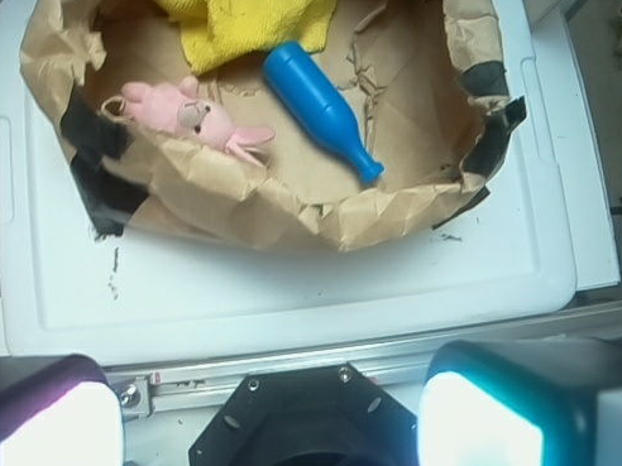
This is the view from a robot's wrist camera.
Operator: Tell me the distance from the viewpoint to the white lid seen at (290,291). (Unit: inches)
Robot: 12.2 inches.
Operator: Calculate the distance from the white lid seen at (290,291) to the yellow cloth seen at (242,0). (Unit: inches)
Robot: 8.1 inches.
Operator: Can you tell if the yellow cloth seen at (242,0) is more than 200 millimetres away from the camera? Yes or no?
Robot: Yes.
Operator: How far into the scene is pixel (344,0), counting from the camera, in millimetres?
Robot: 309 millimetres.
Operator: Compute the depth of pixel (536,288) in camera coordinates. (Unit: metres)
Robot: 0.334 metres.
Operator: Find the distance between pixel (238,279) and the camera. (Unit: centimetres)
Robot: 30.6 centimetres.
